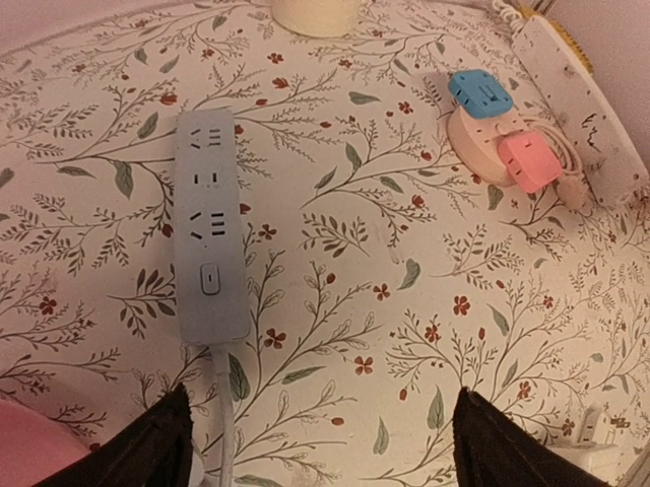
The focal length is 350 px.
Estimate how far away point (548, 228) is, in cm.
31.0
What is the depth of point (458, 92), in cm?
30.1
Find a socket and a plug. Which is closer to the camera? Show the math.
Socket: at (208, 249), depth ≈ 20.4 cm
Plug: at (477, 90), depth ≈ 29.8 cm
Depths: 20.4 < 29.8
Answer: socket
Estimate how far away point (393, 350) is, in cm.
23.1
